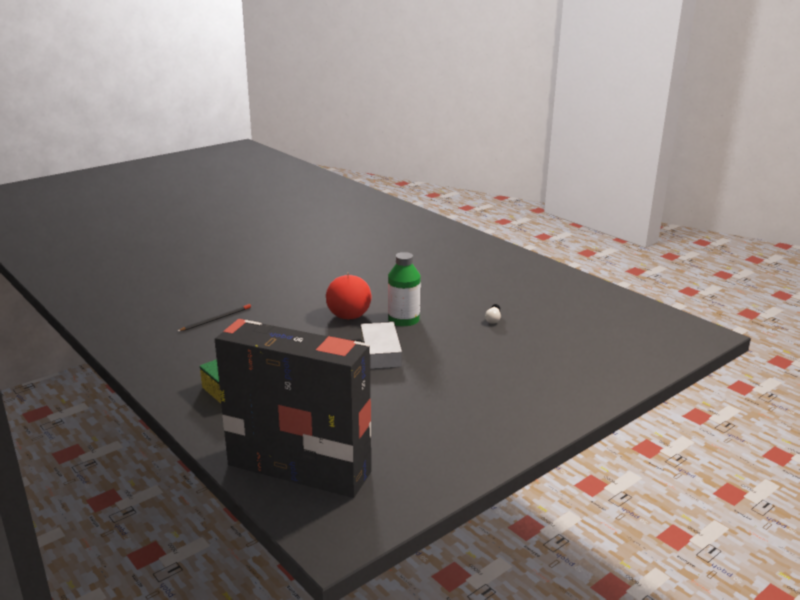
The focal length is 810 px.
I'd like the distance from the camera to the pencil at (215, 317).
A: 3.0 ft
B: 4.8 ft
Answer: B
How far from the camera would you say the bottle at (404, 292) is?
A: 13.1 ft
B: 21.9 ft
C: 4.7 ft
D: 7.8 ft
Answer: C
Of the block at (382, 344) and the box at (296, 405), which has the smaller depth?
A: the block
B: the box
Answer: B
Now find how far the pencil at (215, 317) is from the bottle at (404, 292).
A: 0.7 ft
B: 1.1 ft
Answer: B
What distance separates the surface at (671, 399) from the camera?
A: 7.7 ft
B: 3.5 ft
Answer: A
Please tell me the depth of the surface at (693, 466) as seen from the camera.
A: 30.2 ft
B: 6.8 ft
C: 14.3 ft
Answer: B
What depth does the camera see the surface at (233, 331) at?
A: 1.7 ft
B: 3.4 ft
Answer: B
